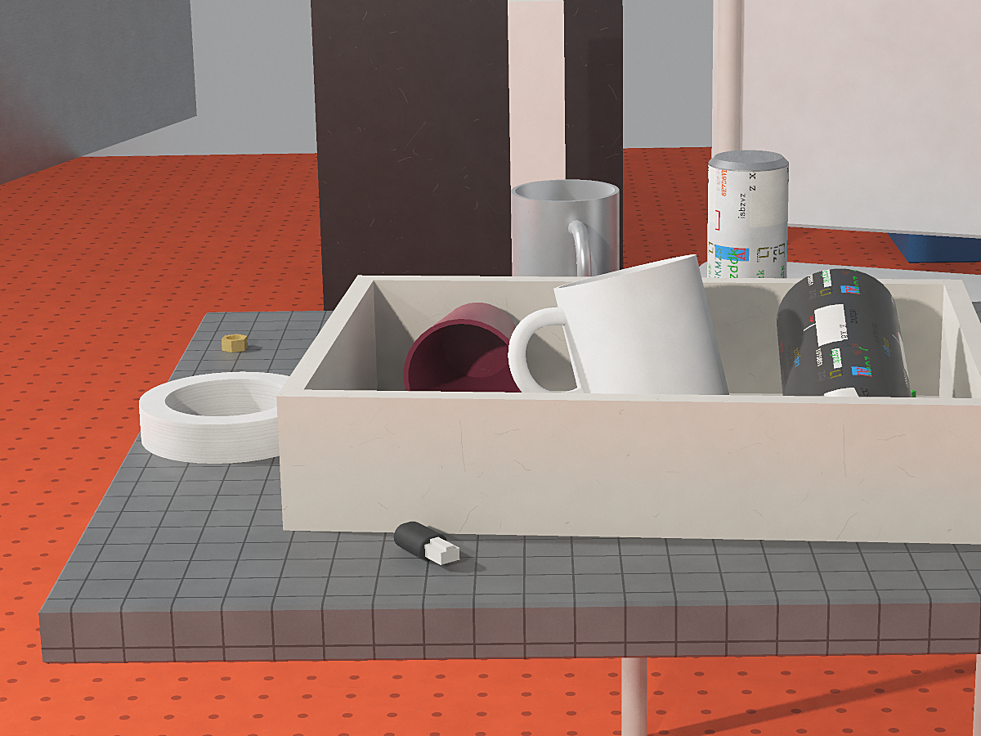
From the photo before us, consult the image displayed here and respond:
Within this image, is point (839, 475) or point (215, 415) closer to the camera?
point (839, 475)

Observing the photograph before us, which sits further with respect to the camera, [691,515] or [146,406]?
[146,406]

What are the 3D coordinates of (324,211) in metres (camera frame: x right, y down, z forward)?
(-0.315, -0.298, 4.060)

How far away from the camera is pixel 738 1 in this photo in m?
2.470

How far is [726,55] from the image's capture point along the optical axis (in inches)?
97.86

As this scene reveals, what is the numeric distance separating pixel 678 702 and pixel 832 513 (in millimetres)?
1390

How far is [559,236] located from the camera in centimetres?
146.9

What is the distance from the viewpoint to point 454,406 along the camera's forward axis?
1111mm

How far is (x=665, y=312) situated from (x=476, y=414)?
0.133m

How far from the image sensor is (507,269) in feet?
13.406

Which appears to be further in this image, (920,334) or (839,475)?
(920,334)

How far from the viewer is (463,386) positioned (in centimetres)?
133.2

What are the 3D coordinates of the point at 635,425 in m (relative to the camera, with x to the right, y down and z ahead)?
(0.075, 0.030, 1.103)

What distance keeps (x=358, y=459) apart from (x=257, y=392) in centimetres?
21.9

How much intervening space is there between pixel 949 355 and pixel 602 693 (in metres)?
1.273

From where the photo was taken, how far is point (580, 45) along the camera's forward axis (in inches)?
155.98

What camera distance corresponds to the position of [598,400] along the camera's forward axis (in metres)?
1.102
